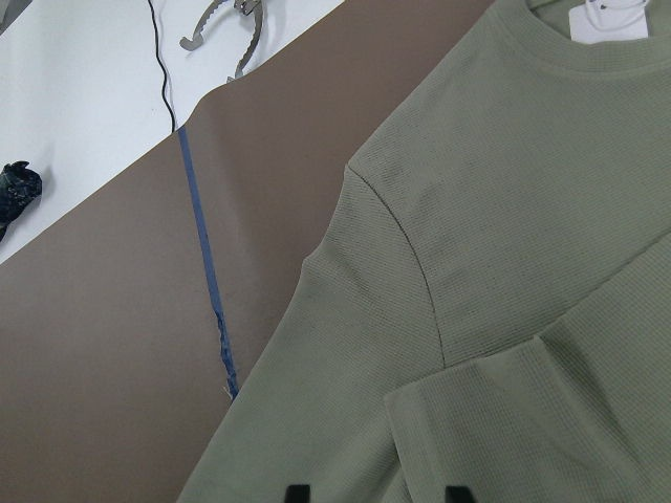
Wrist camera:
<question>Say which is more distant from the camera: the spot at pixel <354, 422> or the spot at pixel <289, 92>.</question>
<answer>The spot at pixel <289, 92>, it's more distant.</answer>
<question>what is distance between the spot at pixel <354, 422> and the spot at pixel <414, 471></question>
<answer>They're about 1.9 inches apart.</answer>
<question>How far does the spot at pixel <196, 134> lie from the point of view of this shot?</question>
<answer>That's 18.4 inches.</answer>
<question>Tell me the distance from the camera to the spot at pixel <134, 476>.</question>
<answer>Somewhere near 15.9 inches.</answer>
